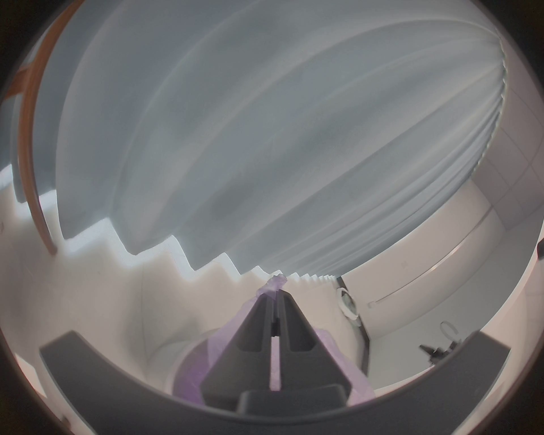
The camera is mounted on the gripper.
Distance between the surface at (357,281) and the surface at (401,268) please
No need to be exact.
Approximately 0.6 m
Tell me how far into the scene the surface at (357,281) sits, measured from the camera. No need to be exact.
Approximately 1.8 m
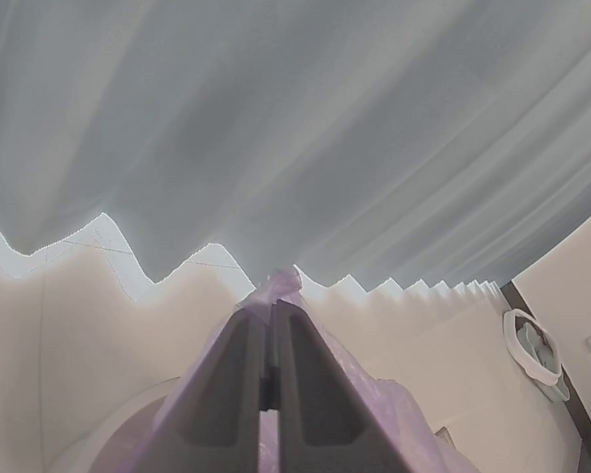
Distance between the surface at (280,145) and the surface at (439,260) please
No need to be exact.
Approximately 0.8 m
Tell me how far into the scene the surface at (264,252) sits, measured from the camera. No need to be exact.
Approximately 0.8 m
